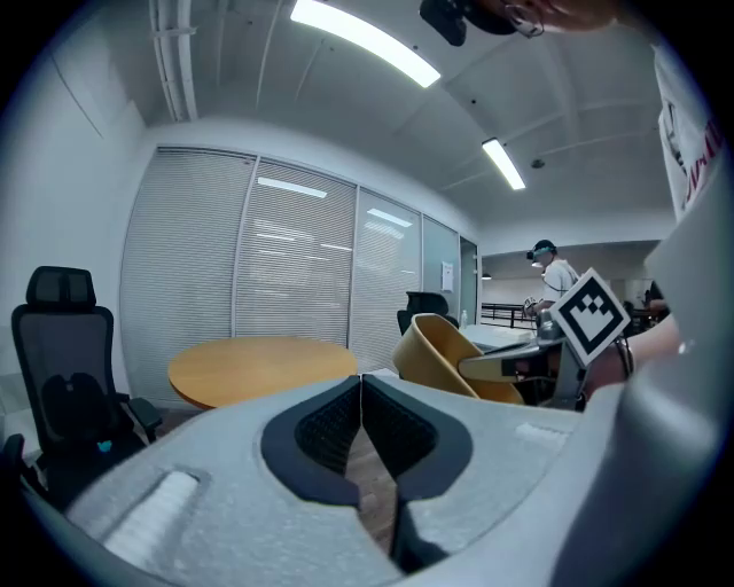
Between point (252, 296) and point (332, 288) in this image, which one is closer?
point (252, 296)

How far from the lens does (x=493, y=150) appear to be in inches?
57.49

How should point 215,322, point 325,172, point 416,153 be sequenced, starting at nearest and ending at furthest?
point 215,322, point 325,172, point 416,153

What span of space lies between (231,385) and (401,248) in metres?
2.144

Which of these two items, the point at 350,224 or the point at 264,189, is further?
the point at 350,224

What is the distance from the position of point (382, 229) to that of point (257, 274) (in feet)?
4.751

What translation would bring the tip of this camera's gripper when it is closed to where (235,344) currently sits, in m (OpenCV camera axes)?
(-0.863, 0.289, 0.834)

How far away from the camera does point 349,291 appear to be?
178.3cm

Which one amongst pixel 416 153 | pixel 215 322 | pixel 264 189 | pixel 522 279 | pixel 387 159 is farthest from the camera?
pixel 522 279

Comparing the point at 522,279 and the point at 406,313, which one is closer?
the point at 406,313

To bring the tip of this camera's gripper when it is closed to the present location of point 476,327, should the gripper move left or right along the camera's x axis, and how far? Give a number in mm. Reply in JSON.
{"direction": "right", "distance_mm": 1402}

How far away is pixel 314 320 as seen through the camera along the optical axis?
1586 millimetres

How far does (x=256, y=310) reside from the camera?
1.308 meters

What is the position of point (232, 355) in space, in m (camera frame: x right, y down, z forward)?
(-0.724, 0.345, 0.762)

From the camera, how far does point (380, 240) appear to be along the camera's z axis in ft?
6.559

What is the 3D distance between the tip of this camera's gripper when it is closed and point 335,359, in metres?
0.890

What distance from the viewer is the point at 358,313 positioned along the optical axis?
183.4 cm

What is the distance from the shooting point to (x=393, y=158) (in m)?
2.161

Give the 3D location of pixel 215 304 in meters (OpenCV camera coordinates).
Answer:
(-1.215, 0.098, 1.121)

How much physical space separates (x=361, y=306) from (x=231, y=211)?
5.072ft

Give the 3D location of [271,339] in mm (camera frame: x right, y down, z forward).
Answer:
(-721, 361, 1183)

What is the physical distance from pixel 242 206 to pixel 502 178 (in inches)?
175.82

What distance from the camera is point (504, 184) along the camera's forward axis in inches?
110.09

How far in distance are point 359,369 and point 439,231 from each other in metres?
2.435

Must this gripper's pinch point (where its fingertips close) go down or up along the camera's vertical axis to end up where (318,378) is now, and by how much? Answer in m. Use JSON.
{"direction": "down", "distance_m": 0.315}

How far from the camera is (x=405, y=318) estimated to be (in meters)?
1.322

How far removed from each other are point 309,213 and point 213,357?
4.630 feet
